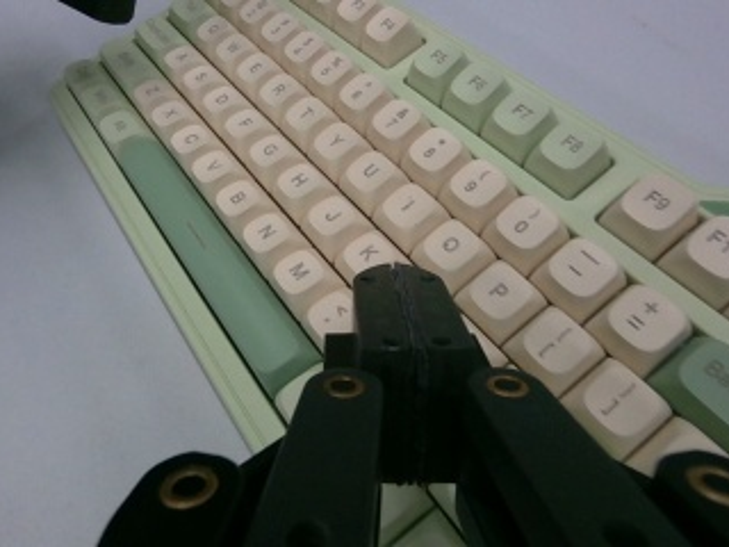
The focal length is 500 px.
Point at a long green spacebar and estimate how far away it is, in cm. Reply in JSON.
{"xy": [279, 352], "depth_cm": 13.6}
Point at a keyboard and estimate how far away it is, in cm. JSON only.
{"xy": [313, 144], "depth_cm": 17.1}
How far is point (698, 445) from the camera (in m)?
0.105
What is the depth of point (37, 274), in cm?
20.2
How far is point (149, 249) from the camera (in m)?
0.169
